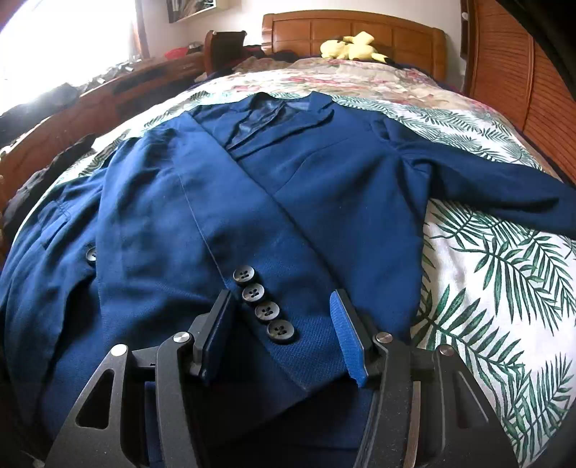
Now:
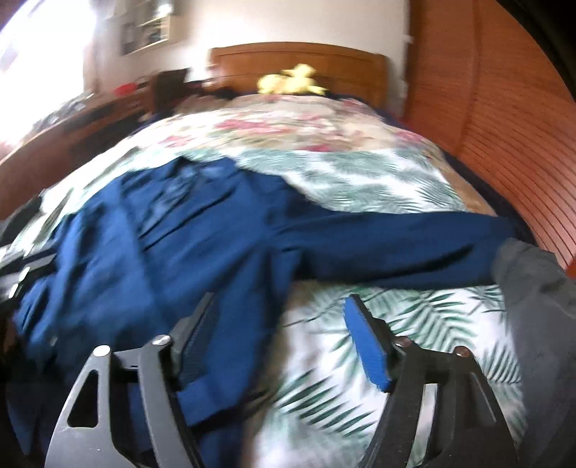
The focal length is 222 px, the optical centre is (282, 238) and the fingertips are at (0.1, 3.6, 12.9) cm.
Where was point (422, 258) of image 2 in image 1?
[527, 197]
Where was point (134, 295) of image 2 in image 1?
[234, 193]
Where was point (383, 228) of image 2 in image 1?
[487, 166]
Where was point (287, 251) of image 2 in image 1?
[419, 164]
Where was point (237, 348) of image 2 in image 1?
[395, 252]
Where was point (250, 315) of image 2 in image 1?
[398, 219]
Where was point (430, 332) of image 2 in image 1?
[543, 267]
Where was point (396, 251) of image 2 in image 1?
[506, 185]
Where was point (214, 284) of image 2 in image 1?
[343, 188]
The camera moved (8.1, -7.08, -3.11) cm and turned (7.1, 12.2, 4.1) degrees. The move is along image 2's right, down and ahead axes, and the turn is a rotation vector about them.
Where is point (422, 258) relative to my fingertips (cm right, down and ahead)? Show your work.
Match in image 1: (527, 197)
Lens distortion: too large to triangulate
Depth ≈ 22.7 cm
Right of the camera ≈ 16.8 cm
Down from the camera ≈ 2.4 cm
Offset = (right, down, depth) - fingertips = (16.8, 2.4, 22.7) - (0.1, 3.6, 12.9) = (16.7, -1.2, 9.8) cm
Between the fingers? no
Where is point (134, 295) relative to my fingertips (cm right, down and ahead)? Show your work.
Match in image 1: (234, 193)
Lens distortion: too large to triangulate
Depth ≈ 19.0 cm
Right of the camera ≈ -15.7 cm
Down from the camera ≈ 6.0 cm
Offset = (right, down, depth) - fingertips = (-15.7, 6.0, 19.0) - (0.1, 3.6, 12.9) = (-15.8, 2.4, 6.1) cm
Between the fingers? no
